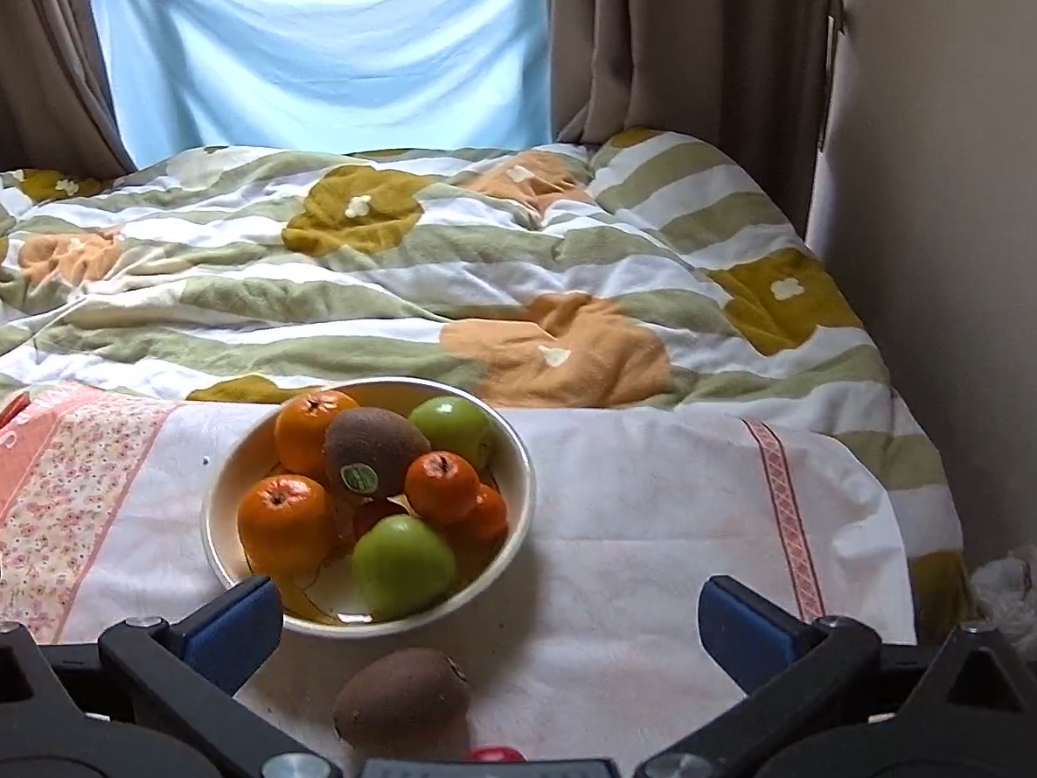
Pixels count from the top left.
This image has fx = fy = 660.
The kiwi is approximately two inches in width.
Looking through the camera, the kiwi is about fourteen inches away.
